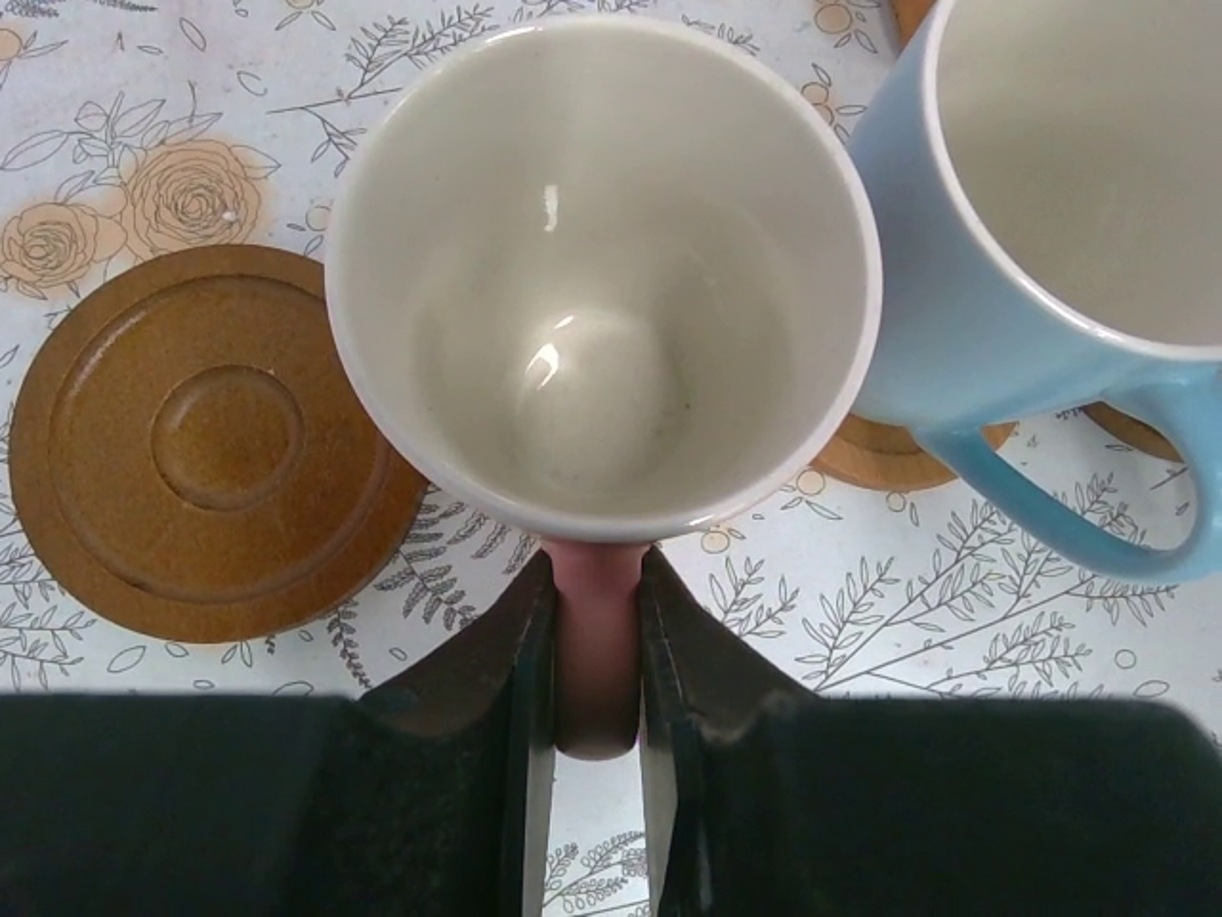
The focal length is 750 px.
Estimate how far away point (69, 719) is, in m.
0.033
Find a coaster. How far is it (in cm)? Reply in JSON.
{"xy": [210, 491], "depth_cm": 19.8}
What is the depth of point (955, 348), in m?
0.135
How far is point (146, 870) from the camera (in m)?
0.029
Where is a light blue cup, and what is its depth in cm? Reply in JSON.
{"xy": [1037, 144], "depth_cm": 17.4}
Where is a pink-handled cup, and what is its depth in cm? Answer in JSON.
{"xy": [604, 277], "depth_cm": 15.9}
